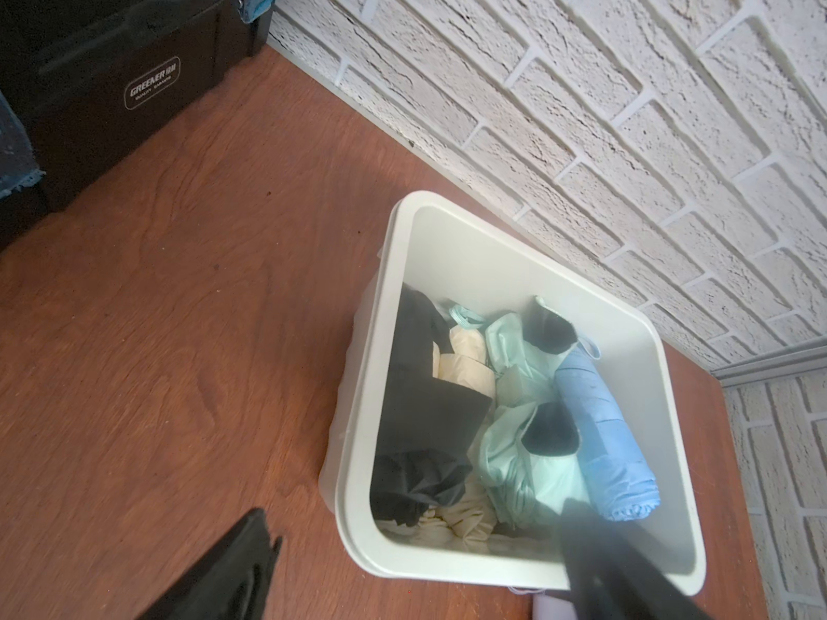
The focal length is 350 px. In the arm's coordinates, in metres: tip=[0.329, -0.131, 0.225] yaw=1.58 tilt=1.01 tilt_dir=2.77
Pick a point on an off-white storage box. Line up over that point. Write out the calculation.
Off-white storage box: pixel (448, 253)
Where the gripper would land: (340, 507)
Gap right in the image ≈ 0.084 m
Gap up in the image ≈ 0.168 m
Image right, in the arm's axes = (cos(yaw), sin(yaw)) = (cos(1.58), sin(1.58)) = (-0.009, 1.000)
Image up, in the arm's axes = (-sin(yaw), cos(yaw)) = (-1.000, -0.009)
Move = gap right · image right + gap up · image up = 0.084 · (-0.009, 1.000) + 0.168 · (-1.000, -0.009) = (-0.169, 0.082) m
Target = tip + move = (0.329, -0.131) + (-0.169, 0.082) = (0.160, -0.049) m
Length of the move = √((-0.169)² + 0.082²) = 0.188 m
Lined up to begin with (within 0.02 m)? 0.188 ≥ 0.02, so no
